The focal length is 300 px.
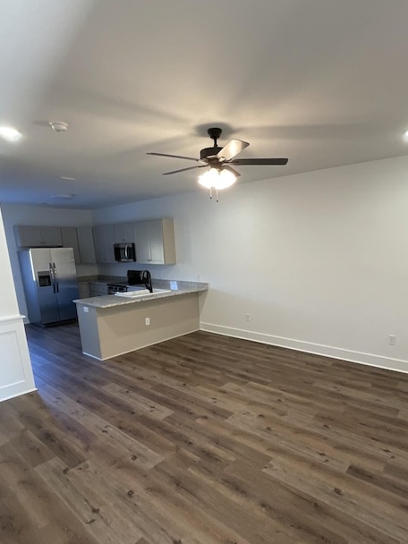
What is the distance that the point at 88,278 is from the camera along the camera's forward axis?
26.7ft

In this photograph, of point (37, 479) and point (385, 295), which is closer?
point (37, 479)

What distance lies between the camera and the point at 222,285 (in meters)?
5.40

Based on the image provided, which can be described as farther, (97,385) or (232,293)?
(232,293)

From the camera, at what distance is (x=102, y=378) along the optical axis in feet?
12.5

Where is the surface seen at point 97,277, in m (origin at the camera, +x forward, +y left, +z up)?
(8.30, 2.76, -0.26)

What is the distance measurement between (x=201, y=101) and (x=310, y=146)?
1405mm

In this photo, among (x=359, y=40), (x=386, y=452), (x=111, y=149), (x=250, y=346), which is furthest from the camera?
(x=250, y=346)

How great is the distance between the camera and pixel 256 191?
15.7ft

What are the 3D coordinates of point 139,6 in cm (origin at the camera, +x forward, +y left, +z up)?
(141, 25, 104)

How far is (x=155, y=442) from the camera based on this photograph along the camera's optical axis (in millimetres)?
2435

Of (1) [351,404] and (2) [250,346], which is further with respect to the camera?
(2) [250,346]

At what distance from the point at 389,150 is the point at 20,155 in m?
3.82

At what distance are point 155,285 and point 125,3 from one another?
5602 mm

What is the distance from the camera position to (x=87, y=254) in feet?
26.4

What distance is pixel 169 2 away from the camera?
4.54 ft

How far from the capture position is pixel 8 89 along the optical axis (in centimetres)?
209

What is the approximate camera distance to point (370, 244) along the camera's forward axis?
11.9ft

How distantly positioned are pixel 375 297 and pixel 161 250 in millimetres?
3904

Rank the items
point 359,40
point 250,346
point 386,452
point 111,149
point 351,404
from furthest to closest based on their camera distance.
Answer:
point 250,346, point 111,149, point 351,404, point 386,452, point 359,40

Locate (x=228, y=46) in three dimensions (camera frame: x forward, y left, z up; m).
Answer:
(1.64, -0.14, 1.07)

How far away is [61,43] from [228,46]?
2.56ft

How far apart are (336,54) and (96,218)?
24.3ft
